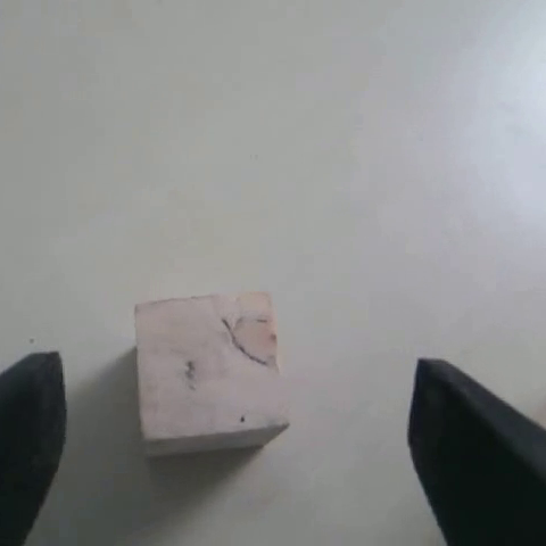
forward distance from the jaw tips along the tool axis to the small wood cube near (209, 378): 2.4 cm.
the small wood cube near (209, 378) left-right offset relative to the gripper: 0.9 cm left.
